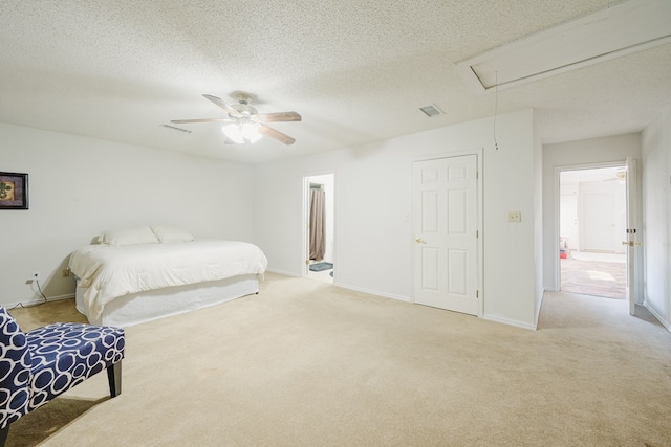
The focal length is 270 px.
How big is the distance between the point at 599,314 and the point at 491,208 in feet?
6.32

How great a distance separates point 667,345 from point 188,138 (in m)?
6.17

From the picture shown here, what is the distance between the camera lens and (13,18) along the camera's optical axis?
166cm

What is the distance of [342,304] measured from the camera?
148 inches

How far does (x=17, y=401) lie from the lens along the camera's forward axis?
4.14 feet

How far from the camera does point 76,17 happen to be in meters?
1.66

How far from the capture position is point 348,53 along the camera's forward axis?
201cm

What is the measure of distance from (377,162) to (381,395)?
3.22 meters

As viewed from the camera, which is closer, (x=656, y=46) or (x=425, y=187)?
(x=656, y=46)

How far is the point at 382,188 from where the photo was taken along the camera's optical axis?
4.18m

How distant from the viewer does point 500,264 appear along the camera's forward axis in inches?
124

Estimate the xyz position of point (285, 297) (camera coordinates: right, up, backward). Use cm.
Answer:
(-74, -111, -402)

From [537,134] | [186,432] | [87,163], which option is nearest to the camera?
[186,432]

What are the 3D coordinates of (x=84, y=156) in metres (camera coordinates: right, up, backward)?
(-3.84, 1.03, -4.14)

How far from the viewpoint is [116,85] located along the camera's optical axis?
249 centimetres

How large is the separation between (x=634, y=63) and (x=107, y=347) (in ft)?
13.9

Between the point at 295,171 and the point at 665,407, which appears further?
the point at 295,171

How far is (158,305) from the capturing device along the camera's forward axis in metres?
3.14

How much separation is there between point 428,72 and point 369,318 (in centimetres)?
261

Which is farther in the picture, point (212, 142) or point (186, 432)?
point (212, 142)

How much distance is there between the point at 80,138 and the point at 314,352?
4.73m

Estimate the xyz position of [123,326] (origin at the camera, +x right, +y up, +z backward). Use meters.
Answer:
(-2.26, -1.09, -2.88)

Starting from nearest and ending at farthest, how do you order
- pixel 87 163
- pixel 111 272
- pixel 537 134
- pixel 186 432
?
1. pixel 186 432
2. pixel 111 272
3. pixel 537 134
4. pixel 87 163
